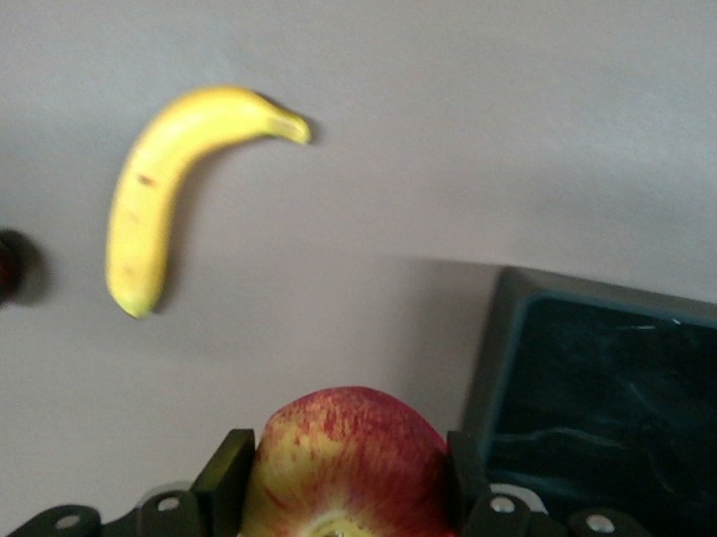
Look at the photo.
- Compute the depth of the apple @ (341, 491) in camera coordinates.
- 13.2 centimeters
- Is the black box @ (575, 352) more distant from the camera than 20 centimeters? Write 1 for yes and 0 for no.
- 1
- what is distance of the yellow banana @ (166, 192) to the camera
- 35.1 centimeters
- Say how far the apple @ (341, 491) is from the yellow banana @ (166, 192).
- 27.4 centimeters
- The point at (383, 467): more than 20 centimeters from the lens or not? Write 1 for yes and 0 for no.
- 0
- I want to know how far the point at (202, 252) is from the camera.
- 39.2 centimeters
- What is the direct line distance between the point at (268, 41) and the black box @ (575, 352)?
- 31.6 centimeters
